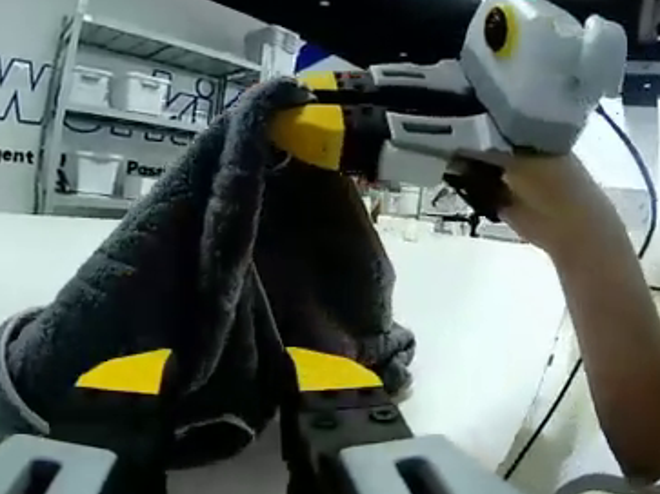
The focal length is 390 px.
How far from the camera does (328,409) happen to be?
0.087 metres

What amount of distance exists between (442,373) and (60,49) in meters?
2.897

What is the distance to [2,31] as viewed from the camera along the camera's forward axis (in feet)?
5.038

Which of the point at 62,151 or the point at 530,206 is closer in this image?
the point at 530,206

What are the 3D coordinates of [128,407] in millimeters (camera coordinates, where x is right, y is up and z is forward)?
(-43, -39, 74)

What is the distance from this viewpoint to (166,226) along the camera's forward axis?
15.0cm

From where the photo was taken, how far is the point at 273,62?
283.5cm

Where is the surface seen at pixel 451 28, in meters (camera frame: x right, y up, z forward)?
(1.503, 2.318, 3.648)

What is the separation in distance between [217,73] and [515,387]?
321.0 centimetres

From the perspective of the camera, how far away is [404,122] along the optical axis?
0.174 metres

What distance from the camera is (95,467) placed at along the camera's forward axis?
0.051 m

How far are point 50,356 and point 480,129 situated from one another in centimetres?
22.1

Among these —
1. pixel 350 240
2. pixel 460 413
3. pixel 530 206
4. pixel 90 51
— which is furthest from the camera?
pixel 90 51

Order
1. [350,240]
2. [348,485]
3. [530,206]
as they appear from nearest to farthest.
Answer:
[348,485] → [530,206] → [350,240]

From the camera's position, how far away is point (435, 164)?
173 mm

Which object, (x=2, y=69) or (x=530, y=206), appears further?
(x=2, y=69)

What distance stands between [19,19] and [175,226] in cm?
288.6

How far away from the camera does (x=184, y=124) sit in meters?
2.289

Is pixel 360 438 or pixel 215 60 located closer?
pixel 360 438

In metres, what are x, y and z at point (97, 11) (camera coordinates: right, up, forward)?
(-1.677, 1.729, 2.055)

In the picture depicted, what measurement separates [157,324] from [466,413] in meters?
0.282

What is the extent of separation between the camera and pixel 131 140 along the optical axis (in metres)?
2.563

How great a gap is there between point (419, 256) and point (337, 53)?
3866 millimetres
